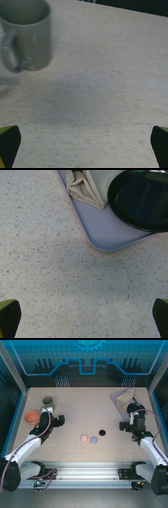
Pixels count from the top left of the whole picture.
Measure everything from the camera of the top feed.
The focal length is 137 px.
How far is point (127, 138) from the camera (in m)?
0.246
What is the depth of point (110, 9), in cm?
44.3
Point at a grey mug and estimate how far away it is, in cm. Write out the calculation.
Pixel: (26, 35)
Edges: (3, 36), (51, 34)
Size in pixels = √((51 - 3)² + (36 - 34)²) = 48 px
Physical size ≈ 7.5 cm
Depth = focal length × physical size / size in pixels = 137 × 7.5 / 48 = 21.4 cm
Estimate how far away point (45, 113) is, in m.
0.245
